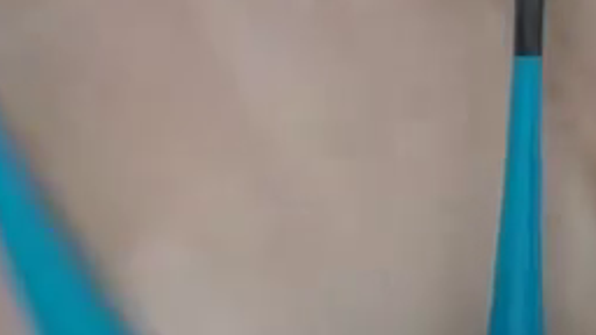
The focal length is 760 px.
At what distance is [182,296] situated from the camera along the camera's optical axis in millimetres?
118

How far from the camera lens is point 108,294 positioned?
121 mm

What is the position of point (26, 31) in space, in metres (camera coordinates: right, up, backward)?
(-0.044, 0.022, -0.138)

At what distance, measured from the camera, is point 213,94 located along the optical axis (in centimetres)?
12.6

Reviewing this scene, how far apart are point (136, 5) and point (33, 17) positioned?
0.058ft

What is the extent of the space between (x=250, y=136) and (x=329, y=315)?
3.1 centimetres

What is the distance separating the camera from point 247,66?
12.6cm

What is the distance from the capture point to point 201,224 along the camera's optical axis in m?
0.12

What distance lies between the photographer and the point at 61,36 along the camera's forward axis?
0.446 ft

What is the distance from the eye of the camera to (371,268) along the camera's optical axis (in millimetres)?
112

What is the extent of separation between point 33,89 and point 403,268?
0.224 ft

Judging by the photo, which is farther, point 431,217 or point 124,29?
point 124,29

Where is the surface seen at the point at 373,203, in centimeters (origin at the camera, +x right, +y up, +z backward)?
(1.2, -0.6, -11.5)

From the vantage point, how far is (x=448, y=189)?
0.368 feet

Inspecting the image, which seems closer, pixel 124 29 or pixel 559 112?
pixel 559 112

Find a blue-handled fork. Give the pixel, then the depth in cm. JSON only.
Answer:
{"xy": [518, 198], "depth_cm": 10.6}
